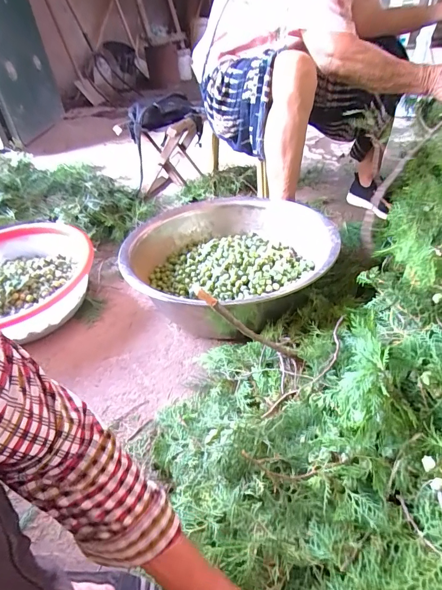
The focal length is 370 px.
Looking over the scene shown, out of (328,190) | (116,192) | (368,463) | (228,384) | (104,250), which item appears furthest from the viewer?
(328,190)

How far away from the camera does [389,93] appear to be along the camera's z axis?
88.4cm

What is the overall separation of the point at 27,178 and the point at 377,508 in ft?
4.008

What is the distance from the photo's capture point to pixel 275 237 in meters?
0.939

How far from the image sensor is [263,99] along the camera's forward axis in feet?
2.743

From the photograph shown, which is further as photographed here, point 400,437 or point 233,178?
point 233,178

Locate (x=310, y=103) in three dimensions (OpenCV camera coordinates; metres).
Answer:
(0.219, -0.469, 0.895)

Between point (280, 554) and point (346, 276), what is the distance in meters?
0.554

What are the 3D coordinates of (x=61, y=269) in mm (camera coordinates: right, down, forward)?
(-384, -62, 882)

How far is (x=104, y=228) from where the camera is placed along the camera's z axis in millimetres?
1085

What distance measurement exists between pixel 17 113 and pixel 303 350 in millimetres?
1960

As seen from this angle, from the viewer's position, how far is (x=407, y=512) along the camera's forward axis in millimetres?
412

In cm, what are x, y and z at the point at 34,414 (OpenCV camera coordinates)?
(-13.8, 8.8, 27.2)

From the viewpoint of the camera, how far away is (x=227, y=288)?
31.17 inches

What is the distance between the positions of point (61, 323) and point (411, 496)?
714 millimetres

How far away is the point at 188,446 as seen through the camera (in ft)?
1.852

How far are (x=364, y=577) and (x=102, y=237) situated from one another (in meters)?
0.985

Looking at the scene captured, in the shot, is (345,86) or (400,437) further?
(345,86)

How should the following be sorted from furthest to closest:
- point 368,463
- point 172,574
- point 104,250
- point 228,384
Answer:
point 104,250
point 228,384
point 368,463
point 172,574

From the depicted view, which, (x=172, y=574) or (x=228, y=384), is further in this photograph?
(x=228, y=384)

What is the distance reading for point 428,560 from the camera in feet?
1.213

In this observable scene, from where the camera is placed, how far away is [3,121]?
1675 millimetres

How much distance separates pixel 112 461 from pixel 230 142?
2.984 ft
